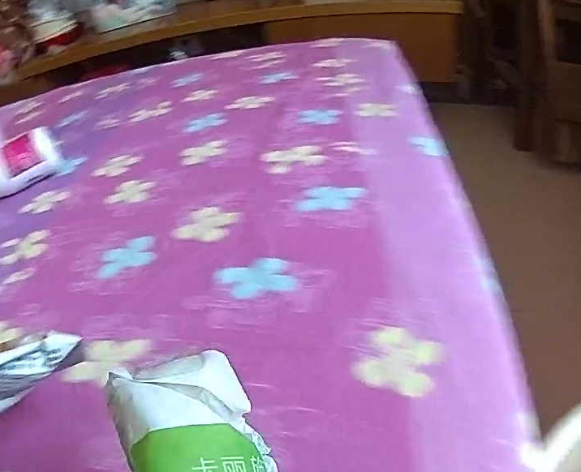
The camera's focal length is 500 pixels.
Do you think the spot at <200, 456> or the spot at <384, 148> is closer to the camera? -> the spot at <200, 456>
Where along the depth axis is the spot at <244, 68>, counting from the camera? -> 25.4 inches
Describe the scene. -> A surface covered in a pink and purple cloth with yellow and blue flowers fills most of the view. A white and green package with Chinese writing sits at the front, with another package and a white container with a pink label at the left. Behind it is a wooden shelf or counter with assorted items, and a brown floor shows on the right.
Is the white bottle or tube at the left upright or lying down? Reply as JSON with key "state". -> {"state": "lying down"}
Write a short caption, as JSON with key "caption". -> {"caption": "Packages and a white container on a bright floral cloth"}
